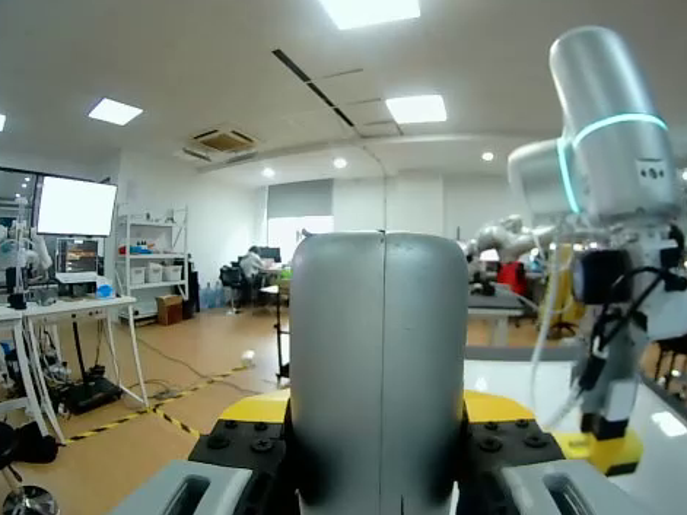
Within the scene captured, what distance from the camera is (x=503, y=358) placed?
63.3cm

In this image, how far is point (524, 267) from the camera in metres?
3.704

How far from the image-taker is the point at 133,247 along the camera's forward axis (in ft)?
11.901

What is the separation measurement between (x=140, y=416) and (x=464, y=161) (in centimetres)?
499.4

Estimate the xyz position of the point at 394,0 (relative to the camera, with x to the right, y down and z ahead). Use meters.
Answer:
(0.251, -1.585, 1.396)

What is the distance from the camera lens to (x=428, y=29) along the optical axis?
174.8 cm

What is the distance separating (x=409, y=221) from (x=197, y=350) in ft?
12.145

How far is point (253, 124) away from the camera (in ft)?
11.492

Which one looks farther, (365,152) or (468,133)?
(365,152)

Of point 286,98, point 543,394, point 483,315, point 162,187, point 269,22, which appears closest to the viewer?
point 543,394

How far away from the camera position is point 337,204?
536.9 cm

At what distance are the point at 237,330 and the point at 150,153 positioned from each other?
9.978 feet

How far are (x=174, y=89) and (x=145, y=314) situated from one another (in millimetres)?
2966

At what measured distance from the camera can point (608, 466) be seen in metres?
0.131

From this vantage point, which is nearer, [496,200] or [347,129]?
[347,129]

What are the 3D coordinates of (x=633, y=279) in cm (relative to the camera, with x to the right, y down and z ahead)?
(20.3, 1.5, 14.6)

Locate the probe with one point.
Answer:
(378, 396)

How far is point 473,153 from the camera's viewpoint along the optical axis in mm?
4066
